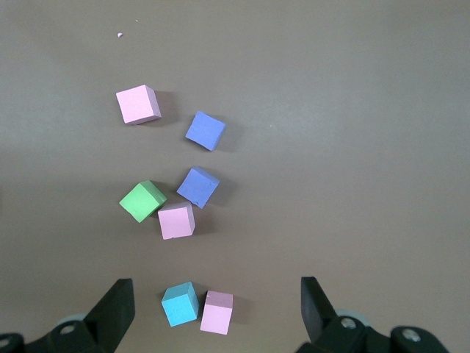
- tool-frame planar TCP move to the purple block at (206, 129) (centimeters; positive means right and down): (-4.4, -10.8)
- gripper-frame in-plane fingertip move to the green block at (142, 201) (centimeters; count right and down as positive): (-17.5, 3.7)
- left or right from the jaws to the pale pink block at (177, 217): left
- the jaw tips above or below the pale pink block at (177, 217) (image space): below
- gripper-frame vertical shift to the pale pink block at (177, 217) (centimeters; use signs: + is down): 6.7
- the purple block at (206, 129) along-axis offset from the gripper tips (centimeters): 40.8
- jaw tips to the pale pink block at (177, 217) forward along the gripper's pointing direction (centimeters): 40.4
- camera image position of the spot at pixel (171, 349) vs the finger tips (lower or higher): lower
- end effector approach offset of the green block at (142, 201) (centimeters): 41.1
